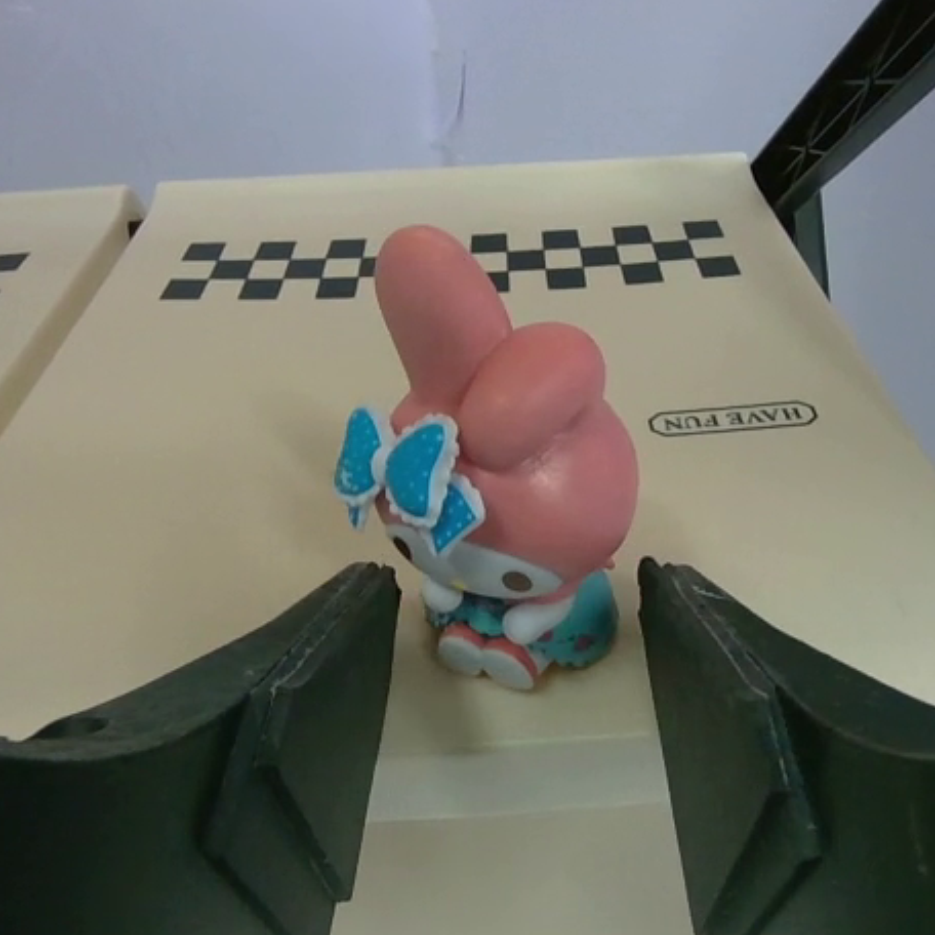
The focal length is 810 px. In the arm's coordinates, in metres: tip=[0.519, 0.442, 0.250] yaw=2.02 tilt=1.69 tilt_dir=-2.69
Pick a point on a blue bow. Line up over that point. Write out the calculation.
Blue bow: at (409, 466)
Spot straight below the gripper: (509, 556)
Gap right in the picture ≈ -0.012 m
Gap up in the picture ≈ -0.016 m (measured parallel to the ground, though from here the point appears above the landing spot)
Picture right, in the arm's axes = (cos(yaw), sin(yaw)) = (cos(2.02), sin(2.02)) = (-0.434, 0.901)
Picture up, in the arm's axes = (-sin(yaw), cos(yaw)) = (-0.901, -0.434)
Move = gap right * picture right + gap up * picture up = -0.012 * (-0.434, 0.901) + (-0.016) * (-0.901, -0.434) = (0.020, -0.004) m
New position = tip + move = (0.519, 0.442) + (0.020, -0.004) = (0.539, 0.438) m
Distance to move = sqrt(0.020^2 + (-0.004)^2) = 0.02040 m
Already lined up (within 0.02 m)? 0.02040 >= 0.02, so no
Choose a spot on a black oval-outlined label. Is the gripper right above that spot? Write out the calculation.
Black oval-outlined label: at (786, 415)
Spot straight below the gripper: (509, 556)
Gap right in the picture ≈ 0.069 m
Gap up in the picture ≈ 0.060 m
Picture right, in the arm's axes = (cos(yaw), sin(yaw)) = (cos(2.02), sin(2.02)) = (-0.434, 0.901)
Picture up, in the arm's axes = (-sin(yaw), cos(yaw)) = (-0.901, -0.434)
Move = gap right * picture right + gap up * picture up = 0.069 * (-0.434, 0.901) + 0.060 * (-0.901, -0.434) = (-0.084, 0.036) m
New position = tip + move = (0.519, 0.442) + (-0.084, 0.036) = (0.435, 0.478) m
Distance to move = sqrt((-0.084)^2 + 0.036^2) = 0.091 m
Lined up (within 0.02 m)? 0.091 >= 0.02, so no
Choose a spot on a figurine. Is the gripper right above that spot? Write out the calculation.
Figurine: at (499, 476)
Spot straight below the gripper: (509, 556)
Gap right in the picture ≈ 0.000 m
Gap up in the picture ≈ -0.014 m (measured parallel to the ground, though from here the point appears above the landing spot)
Picture right, in the arm's axes = (cos(yaw), sin(yaw)) = (cos(2.02), sin(2.02)) = (-0.434, 0.901)
Picture up, in the arm's axes = (-sin(yaw), cos(yaw)) = (-0.901, -0.434)
Move = gap right * picture right + gap up * picture up = 0.000 * (-0.434, 0.901) + (-0.014) * (-0.901, -0.434) = (0.013, 0.006) m
New position = tip + move = (0.519, 0.442) + (0.013, 0.006) = (0.532, 0.448) m
Distance to move = sqrt(0.013^2 + 0.006^2) = 0.014 m
Lined up (within 0.02 m)? 0.014 < 0.02, so yes
